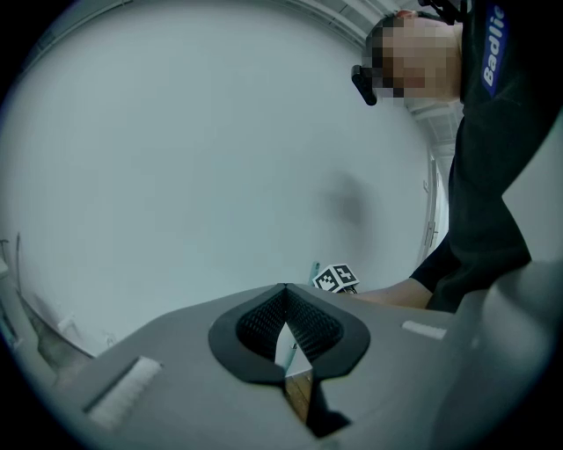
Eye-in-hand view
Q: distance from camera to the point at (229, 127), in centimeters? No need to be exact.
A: Approximately 35 cm.
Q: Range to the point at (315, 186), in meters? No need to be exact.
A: Approximately 0.48 m.
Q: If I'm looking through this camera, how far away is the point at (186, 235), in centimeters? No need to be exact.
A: Approximately 34 cm.
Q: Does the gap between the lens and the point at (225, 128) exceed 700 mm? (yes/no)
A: No.
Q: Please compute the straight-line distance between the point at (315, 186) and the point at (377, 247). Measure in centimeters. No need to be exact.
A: Approximately 57 cm.
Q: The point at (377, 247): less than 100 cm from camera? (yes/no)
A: Yes.
